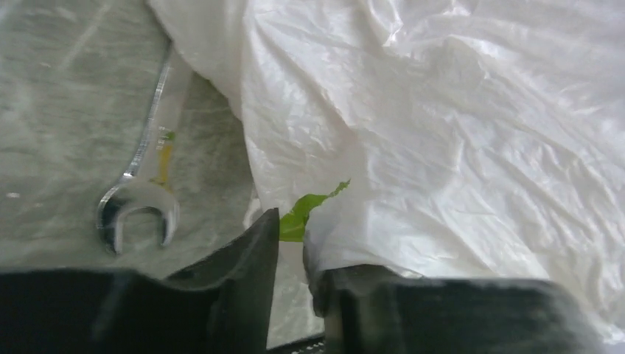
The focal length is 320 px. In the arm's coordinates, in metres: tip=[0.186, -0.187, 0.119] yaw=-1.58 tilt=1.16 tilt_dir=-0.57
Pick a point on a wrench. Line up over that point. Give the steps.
Wrench: pixel (136, 206)
Where the gripper would land: (178, 202)
Gap right in the picture ≈ -0.028 m
Gap up in the picture ≈ 0.000 m
Picture right, in the arm's axes = (cos(yaw), sin(yaw)) = (cos(-1.58), sin(-1.58)) = (-0.009, -1.000)
Picture up, in the arm's axes = (-sin(yaw), cos(yaw)) = (1.000, -0.009)
Move = gap right × picture right + gap up × picture up = -0.028 × (-0.009, -1.000) + 0.000 × (1.000, -0.009) = (0.000, 0.028) m
Goal = tip + move = (0.186, -0.187) + (0.000, 0.028) = (0.186, -0.159) m
Distance to move = √(0.000² + 0.028²) = 0.028 m
Lined up before the move (within 0.02 m)? 0.028 ≥ 0.02, so no
